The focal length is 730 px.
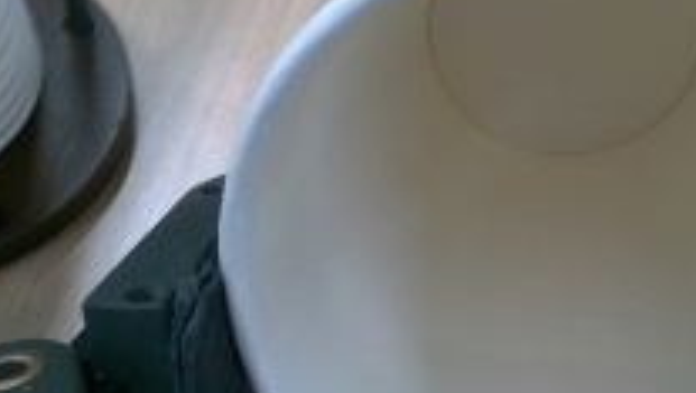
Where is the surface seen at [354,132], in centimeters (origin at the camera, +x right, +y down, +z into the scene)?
(0.1, -0.8, 9.4)

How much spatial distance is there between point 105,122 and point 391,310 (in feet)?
0.44

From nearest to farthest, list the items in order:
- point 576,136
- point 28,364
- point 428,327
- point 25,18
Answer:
point 28,364 < point 428,327 < point 576,136 < point 25,18

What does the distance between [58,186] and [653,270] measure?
15.2cm

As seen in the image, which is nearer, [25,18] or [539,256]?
[539,256]

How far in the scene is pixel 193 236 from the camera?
3.23 inches

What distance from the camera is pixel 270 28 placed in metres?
0.24

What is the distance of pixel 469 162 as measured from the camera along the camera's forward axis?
0.12m

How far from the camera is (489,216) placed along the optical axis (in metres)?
0.11

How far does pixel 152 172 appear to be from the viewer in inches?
8.37

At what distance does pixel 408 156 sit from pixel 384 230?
0.01 meters

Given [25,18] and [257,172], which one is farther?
[25,18]

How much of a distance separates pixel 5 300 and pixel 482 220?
131 millimetres

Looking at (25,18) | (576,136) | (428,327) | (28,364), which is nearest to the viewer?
(28,364)

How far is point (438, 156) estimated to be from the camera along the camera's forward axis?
0.376 feet

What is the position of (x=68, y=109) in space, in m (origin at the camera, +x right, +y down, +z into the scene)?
(-0.074, -0.023, 0.207)

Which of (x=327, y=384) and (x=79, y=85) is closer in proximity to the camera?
(x=327, y=384)

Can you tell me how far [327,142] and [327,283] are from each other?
0.057 feet

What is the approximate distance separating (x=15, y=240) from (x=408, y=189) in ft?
0.40

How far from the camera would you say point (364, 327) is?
9.3cm

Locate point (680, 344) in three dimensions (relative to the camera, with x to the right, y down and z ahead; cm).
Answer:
(4.3, 1.9, 8.9)

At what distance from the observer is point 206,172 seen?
0.21 m

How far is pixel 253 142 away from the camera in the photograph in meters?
0.07
